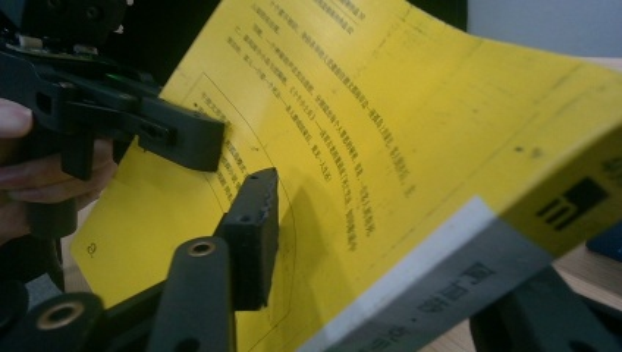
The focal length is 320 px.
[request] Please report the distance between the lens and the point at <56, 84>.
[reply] That's 12.7 centimeters.
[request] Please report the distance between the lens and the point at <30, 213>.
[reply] That's 18.6 centimeters.
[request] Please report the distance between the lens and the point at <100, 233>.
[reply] That's 17.2 centimeters.
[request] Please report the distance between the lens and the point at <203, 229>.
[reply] That's 14.3 centimeters.
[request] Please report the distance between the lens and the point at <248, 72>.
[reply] That's 13.8 centimeters.
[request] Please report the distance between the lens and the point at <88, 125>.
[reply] That's 14.1 centimeters.
